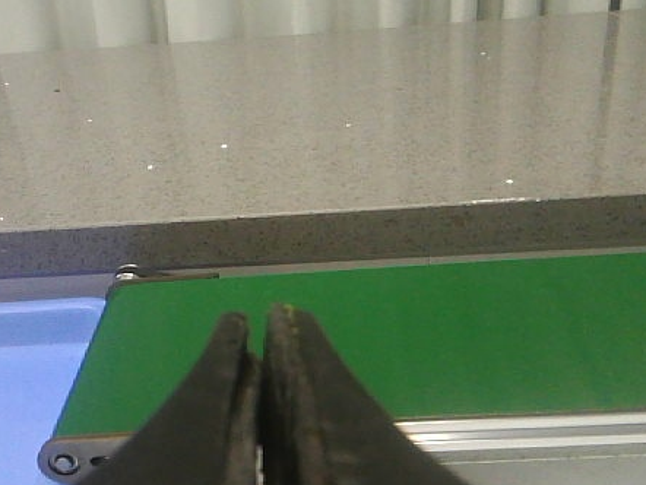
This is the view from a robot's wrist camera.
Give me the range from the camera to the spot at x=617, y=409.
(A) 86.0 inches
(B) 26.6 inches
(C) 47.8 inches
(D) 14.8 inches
(D)
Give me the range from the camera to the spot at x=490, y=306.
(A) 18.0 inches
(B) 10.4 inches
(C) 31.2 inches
(A)
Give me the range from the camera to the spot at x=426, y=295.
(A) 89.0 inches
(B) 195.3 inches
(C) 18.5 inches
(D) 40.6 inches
(C)
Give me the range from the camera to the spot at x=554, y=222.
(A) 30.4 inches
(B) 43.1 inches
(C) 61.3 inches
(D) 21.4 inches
(D)
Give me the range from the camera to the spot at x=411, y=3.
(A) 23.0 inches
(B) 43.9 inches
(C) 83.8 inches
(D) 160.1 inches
(B)
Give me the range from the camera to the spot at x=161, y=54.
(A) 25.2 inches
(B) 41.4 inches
(B)
